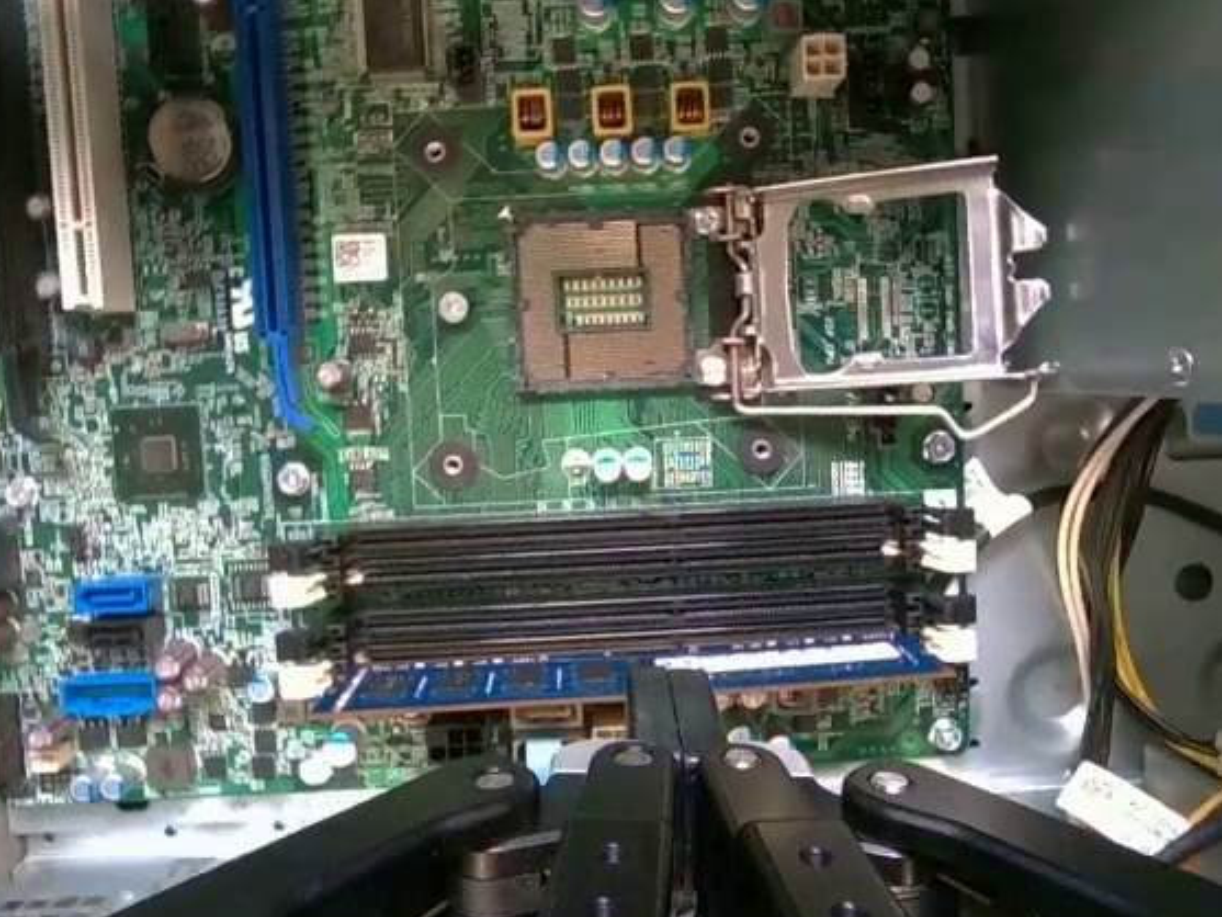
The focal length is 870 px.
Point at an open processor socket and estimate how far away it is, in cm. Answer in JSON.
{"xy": [604, 310], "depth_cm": 20.8}
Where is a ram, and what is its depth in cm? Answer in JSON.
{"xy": [496, 683], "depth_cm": 19.0}
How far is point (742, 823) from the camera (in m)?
0.10
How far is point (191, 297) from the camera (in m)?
0.21
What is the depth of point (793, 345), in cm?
20.3
